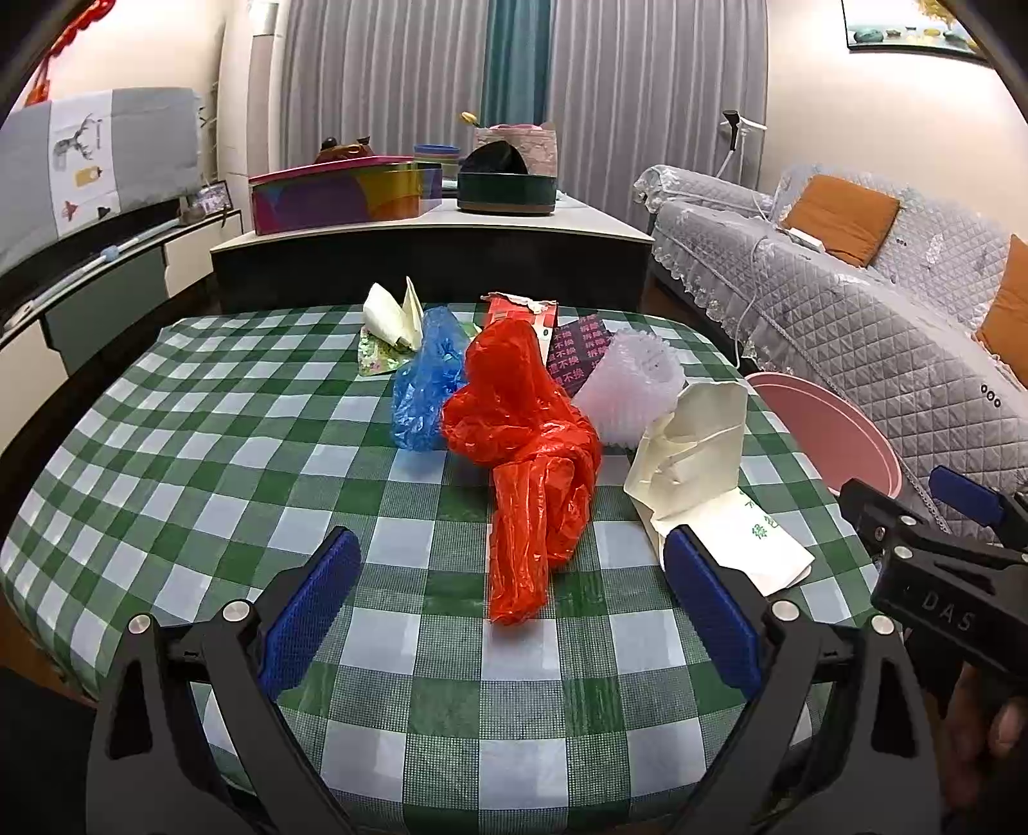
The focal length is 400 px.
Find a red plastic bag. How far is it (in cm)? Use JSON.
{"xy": [512, 419], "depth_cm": 19.3}
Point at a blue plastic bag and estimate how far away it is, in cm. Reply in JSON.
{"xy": [434, 375], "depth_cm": 23.8}
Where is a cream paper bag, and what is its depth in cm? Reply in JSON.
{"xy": [683, 476], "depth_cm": 19.6}
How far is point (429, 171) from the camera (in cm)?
48.0
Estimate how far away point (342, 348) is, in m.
0.360
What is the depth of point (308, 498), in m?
0.206
